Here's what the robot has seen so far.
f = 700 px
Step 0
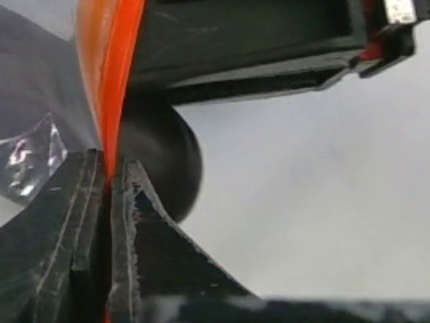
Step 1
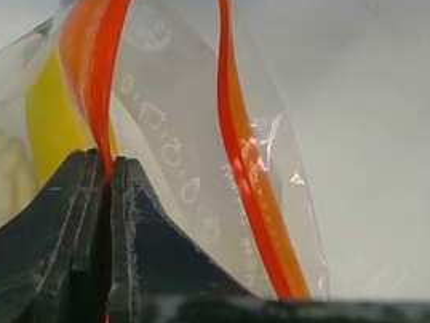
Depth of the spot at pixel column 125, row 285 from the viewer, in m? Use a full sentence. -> The camera is 0.082 m from the spot at pixel column 125, row 285.
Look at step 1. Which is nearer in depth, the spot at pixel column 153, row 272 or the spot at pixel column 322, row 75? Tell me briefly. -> The spot at pixel column 153, row 272, I think.
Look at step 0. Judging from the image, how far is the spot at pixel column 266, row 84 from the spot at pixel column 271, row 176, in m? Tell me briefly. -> Somewhere around 0.267 m.
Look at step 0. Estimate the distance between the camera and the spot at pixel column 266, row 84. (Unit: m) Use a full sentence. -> The spot at pixel column 266, row 84 sits about 0.228 m away.
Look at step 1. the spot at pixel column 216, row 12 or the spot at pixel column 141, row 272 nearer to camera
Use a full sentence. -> The spot at pixel column 141, row 272 is closer to the camera.
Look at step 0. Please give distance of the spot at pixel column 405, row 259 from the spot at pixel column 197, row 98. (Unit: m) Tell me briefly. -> Straight line: 0.333 m.
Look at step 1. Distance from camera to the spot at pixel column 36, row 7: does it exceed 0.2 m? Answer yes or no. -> Yes.
